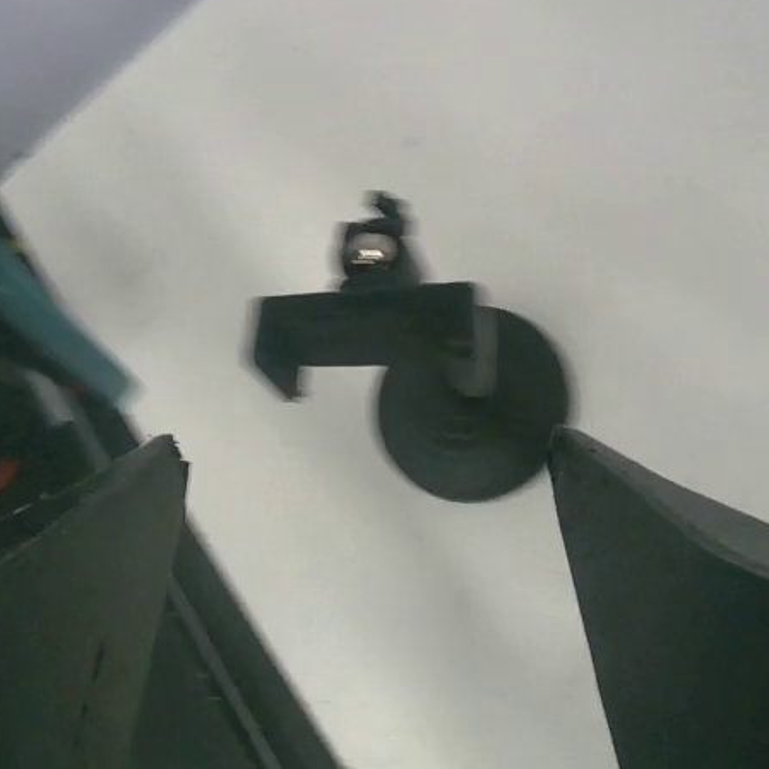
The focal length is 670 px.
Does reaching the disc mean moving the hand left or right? Right
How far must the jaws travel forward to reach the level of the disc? Approximately 11.1 cm
